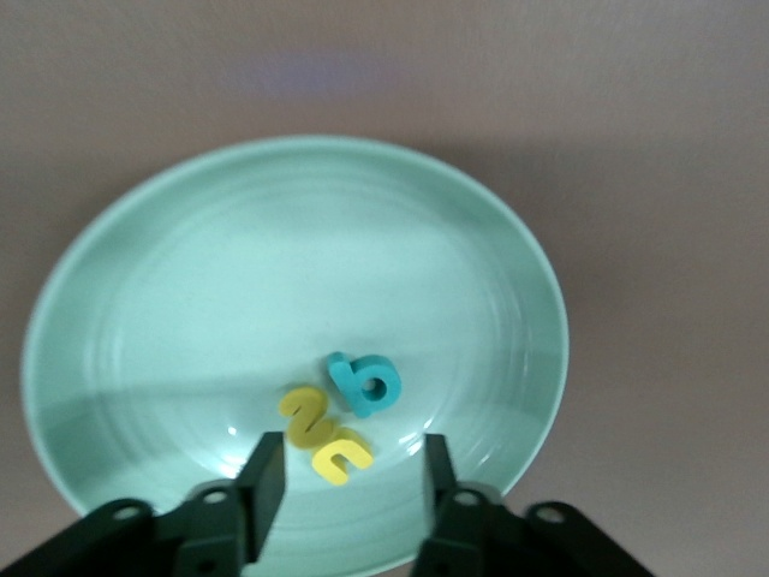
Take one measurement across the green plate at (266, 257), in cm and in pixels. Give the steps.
Physical size ≈ 19.5 cm
Edges: (60, 260), (541, 443)
Size in pixels = √((541 − 60)² + (443 − 260)²) = 515 px
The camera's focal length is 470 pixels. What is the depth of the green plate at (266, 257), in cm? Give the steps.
Distance = focal length × physical size / size in pixels = 470 × 19.5 / 515 = 17.8 cm
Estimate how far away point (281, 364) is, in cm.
19.0
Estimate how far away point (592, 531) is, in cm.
10.2
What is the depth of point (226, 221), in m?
0.160
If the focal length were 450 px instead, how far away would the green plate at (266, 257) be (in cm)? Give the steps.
Distance = focal length × physical size / size in pixels = 450 × 19.5 / 515 = 17.0 cm
